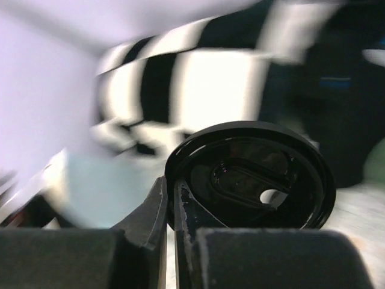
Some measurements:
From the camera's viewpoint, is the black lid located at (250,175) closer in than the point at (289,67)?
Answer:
Yes
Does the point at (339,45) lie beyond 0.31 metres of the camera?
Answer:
Yes
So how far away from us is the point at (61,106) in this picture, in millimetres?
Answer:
837 millimetres.
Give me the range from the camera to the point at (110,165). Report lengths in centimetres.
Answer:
Somewhere near 75.0 centimetres.
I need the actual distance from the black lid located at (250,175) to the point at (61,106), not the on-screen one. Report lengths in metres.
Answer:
I get 0.843 metres.
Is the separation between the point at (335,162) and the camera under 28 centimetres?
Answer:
No
